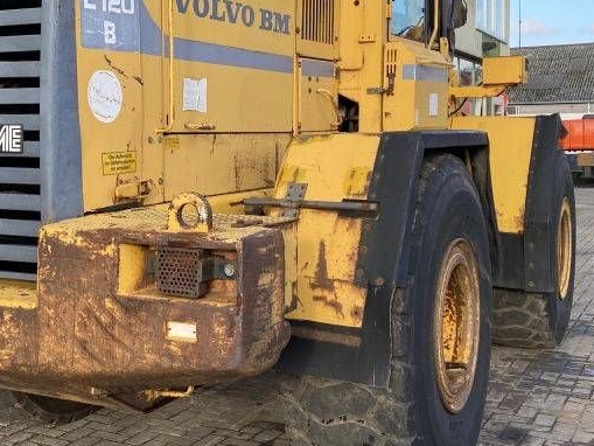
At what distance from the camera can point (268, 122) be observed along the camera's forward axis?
4104mm

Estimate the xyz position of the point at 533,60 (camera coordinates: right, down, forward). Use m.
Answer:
(12.76, -8.89, 49.01)

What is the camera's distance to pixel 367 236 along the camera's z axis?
3.34m

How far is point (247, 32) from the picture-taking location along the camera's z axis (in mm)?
3841

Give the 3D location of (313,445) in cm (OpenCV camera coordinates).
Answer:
(6, 86, 351)

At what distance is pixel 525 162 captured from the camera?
5868 millimetres

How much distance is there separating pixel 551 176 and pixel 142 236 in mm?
3780

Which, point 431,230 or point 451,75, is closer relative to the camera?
point 431,230

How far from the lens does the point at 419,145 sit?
3.62m

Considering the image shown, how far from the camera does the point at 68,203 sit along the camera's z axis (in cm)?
302

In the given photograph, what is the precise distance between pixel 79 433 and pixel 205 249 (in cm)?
233

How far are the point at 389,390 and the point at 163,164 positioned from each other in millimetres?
1216

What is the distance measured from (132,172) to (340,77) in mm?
1695

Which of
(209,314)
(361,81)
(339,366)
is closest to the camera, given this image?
(209,314)

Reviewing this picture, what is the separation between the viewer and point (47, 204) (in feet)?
9.77

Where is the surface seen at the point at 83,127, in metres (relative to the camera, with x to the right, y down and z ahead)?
(-0.76, -0.34, 3.05)

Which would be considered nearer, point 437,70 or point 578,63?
point 437,70

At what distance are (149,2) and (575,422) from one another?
11.0ft

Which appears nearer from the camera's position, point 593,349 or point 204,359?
point 204,359

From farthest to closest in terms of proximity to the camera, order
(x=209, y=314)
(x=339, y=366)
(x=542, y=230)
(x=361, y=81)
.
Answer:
(x=542, y=230) > (x=361, y=81) > (x=339, y=366) > (x=209, y=314)

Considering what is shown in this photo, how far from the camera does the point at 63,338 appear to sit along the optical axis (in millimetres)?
2855

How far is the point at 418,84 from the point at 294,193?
5.42 feet

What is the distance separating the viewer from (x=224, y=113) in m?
3.77
